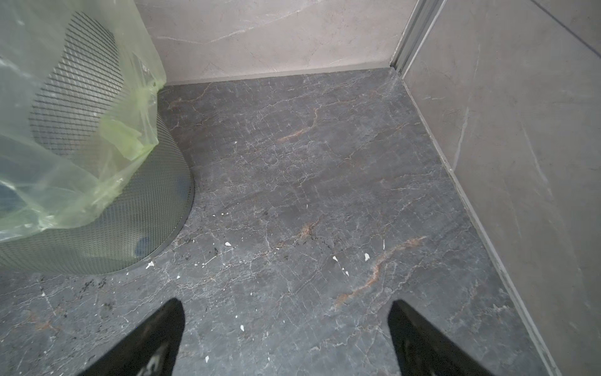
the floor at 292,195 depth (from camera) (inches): 13.8
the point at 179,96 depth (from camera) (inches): 17.4
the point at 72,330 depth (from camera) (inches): 10.5
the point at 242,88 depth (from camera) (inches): 17.9
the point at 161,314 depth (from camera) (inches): 3.2
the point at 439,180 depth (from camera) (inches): 14.4
